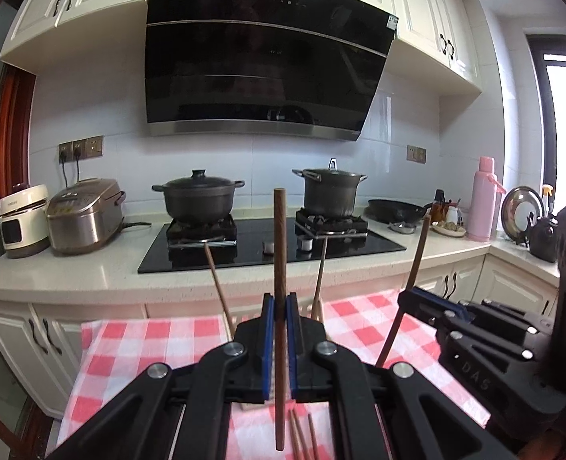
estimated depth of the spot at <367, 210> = 1250 mm
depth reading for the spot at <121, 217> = 777 mm
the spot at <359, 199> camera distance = 1260 mm
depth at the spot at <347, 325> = 523 mm
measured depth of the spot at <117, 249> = 649 mm
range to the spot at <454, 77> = 874 mm
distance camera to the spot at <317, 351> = 72 mm
